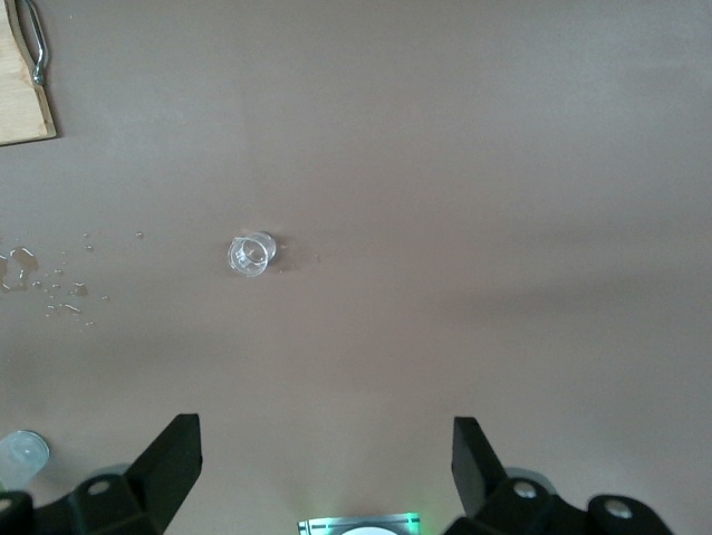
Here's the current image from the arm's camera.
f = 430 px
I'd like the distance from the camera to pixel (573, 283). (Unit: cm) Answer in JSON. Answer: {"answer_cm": 58.8}
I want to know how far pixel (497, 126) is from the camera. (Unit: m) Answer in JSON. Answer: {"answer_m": 0.537}
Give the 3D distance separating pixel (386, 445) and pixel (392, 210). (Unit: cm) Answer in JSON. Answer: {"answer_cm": 36.0}
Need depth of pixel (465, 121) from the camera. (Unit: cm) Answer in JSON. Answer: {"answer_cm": 53.6}
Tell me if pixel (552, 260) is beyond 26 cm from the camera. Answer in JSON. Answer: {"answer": true}
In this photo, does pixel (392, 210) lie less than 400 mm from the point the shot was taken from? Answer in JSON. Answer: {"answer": false}
